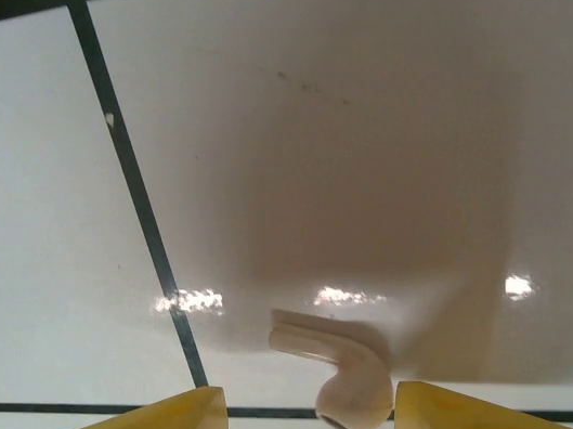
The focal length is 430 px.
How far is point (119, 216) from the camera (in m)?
0.093
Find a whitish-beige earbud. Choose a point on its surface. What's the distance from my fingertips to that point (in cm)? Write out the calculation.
Where the fingertips would meet: at (309, 407), depth ≈ 9.3 cm
Whitish-beige earbud: at (356, 399), depth ≈ 9.1 cm
Forward = object depth - fingertip depth = 9.1 - 9.3 = -0.2 cm
Right of the fingertips ≈ 1.0 cm
Down from the fingertips ≈ -0.3 cm
Distance = √(forward² + right² + down²) = √((-0.2)² + 1.0² + (-0.3)²) = 1.1 cm
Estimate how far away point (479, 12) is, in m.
0.066
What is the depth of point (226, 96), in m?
0.078
